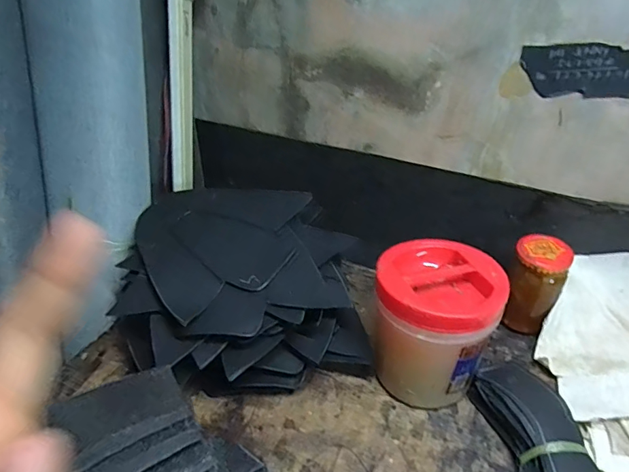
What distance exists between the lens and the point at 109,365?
1.647 ft

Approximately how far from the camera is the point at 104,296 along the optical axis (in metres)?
0.55

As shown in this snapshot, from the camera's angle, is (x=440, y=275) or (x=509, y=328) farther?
(x=509, y=328)

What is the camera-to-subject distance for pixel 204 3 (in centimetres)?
61.0

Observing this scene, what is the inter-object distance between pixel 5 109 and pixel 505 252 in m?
0.61

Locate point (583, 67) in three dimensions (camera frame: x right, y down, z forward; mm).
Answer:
(279, -174, 453)

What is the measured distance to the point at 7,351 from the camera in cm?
12.4

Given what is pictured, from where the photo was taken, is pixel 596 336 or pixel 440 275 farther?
pixel 596 336

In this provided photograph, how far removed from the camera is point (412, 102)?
558mm

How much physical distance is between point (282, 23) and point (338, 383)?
45.2cm

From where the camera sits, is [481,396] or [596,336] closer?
[481,396]

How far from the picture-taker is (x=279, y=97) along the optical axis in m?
0.64

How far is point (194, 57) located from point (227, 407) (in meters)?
0.49

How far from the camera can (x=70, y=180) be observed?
52.7cm

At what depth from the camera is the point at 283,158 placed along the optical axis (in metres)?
0.69

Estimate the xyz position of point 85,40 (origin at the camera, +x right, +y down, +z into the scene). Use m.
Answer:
(-0.238, -0.203, 0.472)

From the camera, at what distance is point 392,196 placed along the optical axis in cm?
63.2

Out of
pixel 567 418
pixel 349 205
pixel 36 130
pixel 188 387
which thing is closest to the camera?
pixel 567 418

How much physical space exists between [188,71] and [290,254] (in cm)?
29.0

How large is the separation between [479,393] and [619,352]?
0.18m

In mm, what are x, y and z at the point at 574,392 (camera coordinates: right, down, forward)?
(273, 164, 461)

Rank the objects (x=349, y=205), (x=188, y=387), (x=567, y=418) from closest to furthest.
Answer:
(x=567, y=418) < (x=188, y=387) < (x=349, y=205)

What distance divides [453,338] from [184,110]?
0.46 m
